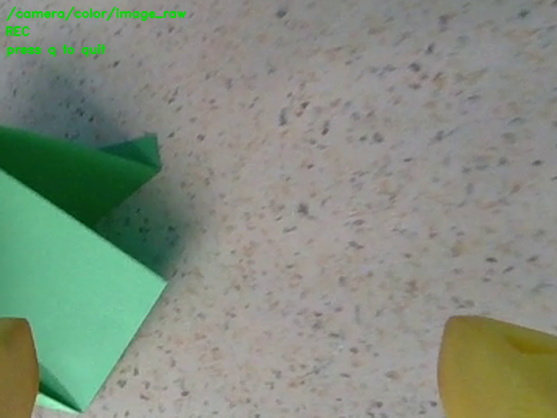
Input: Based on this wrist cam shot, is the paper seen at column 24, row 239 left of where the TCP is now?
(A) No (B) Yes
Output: (B)
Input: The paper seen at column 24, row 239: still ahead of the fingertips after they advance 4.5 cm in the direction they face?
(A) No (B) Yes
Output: (B)
